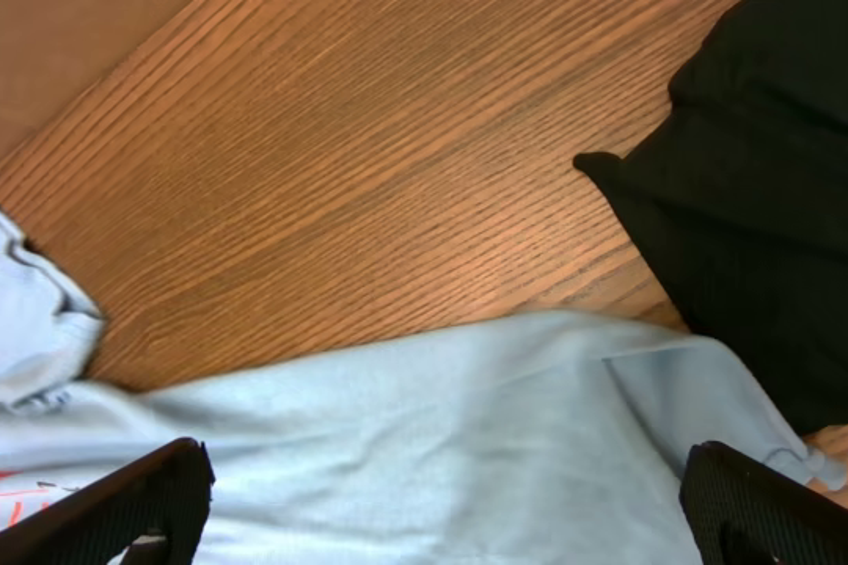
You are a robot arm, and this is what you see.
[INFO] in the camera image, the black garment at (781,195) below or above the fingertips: above
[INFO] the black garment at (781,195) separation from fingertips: 19.3 centimetres
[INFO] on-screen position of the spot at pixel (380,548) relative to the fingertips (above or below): below
